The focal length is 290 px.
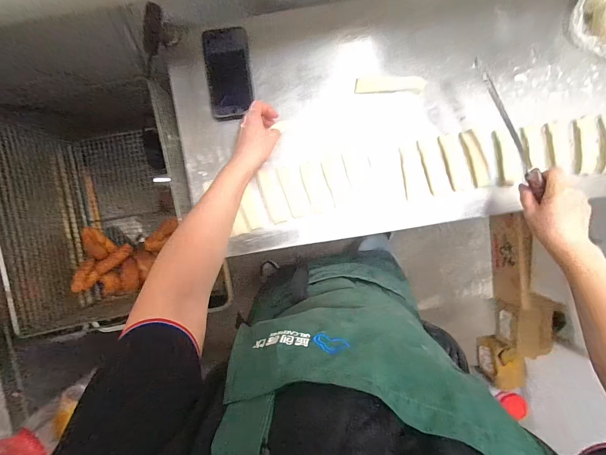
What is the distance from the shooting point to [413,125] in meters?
0.541

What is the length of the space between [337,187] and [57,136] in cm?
76.6

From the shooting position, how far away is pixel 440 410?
197 millimetres

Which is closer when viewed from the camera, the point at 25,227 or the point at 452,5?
the point at 452,5

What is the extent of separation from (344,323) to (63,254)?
0.779m

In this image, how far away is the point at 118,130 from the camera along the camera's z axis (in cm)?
94.1

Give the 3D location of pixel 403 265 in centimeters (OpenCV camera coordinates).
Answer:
(47.9, 18.0, 138.1)

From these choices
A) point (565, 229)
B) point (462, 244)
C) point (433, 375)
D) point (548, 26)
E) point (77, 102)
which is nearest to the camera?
point (433, 375)

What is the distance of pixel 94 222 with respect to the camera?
0.837 metres

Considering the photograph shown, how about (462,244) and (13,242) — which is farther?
(462,244)

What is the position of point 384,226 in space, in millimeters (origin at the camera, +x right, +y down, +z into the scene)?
(156, -1, 558)

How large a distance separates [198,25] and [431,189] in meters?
0.516

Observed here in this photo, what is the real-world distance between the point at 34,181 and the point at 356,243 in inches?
37.51

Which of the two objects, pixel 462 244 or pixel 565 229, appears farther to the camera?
pixel 462 244

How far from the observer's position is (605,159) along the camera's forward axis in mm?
531

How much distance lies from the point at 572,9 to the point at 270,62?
1.783ft

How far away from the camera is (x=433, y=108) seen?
541 mm

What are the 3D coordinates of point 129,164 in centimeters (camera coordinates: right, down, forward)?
(-57.9, -21.0, 96.8)

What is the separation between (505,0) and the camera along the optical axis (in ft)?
1.689

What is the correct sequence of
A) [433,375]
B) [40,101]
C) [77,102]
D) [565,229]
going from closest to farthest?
[433,375]
[565,229]
[40,101]
[77,102]

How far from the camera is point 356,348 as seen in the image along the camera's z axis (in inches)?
9.47

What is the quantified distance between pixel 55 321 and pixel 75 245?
0.643 ft

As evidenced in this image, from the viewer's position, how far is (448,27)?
0.531 metres
